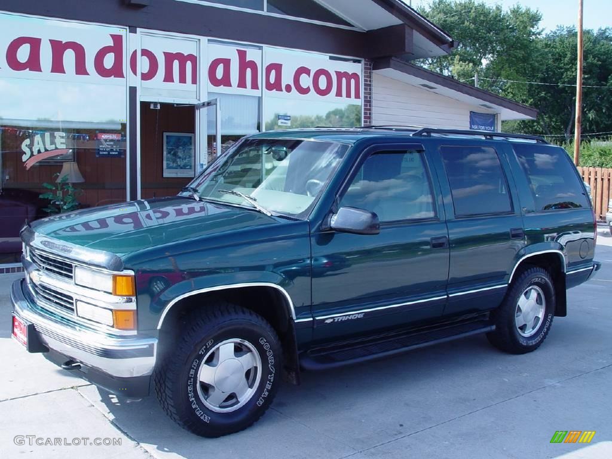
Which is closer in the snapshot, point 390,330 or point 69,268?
point 69,268

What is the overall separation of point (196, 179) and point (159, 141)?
7877 millimetres

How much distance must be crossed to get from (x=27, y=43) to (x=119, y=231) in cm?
597

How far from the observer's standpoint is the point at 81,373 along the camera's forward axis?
157 inches

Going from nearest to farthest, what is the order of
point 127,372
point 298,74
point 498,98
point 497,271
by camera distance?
point 127,372, point 497,271, point 298,74, point 498,98

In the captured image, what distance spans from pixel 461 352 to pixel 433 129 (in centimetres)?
213

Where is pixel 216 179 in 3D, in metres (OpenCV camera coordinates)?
(-0.74, -0.41, 5.40)

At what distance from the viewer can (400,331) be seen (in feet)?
16.6

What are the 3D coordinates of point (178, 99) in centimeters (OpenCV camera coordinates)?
(-199, -203, 1020)

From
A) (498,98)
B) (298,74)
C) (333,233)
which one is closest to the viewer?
(333,233)

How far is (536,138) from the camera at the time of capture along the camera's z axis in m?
6.25

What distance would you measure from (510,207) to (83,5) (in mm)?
6718

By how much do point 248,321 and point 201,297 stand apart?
331mm

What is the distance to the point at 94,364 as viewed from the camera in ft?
12.3

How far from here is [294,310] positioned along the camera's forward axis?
4266 mm

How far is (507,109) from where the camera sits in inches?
594

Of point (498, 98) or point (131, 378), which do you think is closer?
point (131, 378)

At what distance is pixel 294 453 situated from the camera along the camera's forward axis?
392cm

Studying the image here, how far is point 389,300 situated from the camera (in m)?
4.77

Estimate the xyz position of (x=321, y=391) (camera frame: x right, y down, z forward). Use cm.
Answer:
(12, 124, 501)

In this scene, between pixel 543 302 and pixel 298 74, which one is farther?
pixel 298 74

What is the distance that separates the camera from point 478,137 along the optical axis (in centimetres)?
570

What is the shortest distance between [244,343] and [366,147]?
1687 millimetres
